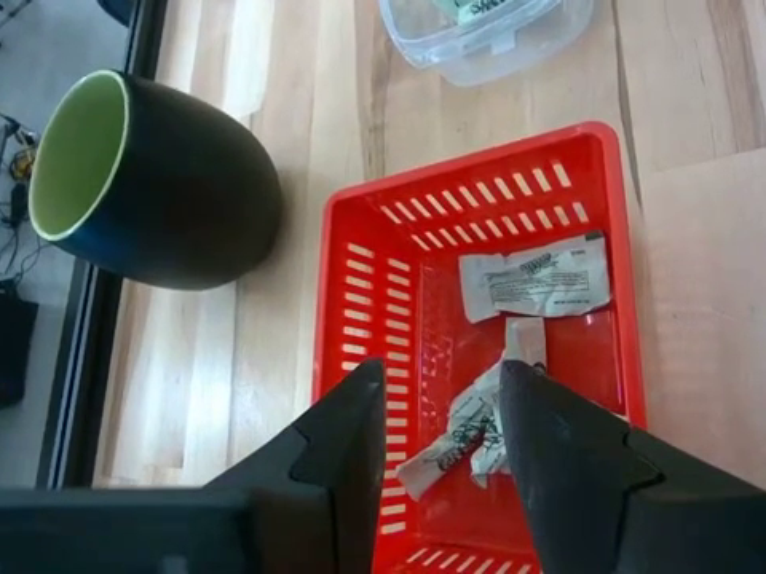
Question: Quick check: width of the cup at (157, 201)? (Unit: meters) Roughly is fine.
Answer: Close to 0.13 meters.

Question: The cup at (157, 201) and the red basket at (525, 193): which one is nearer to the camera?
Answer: The red basket is closest.

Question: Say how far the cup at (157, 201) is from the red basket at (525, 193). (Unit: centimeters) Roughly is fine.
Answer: approx 16 centimeters

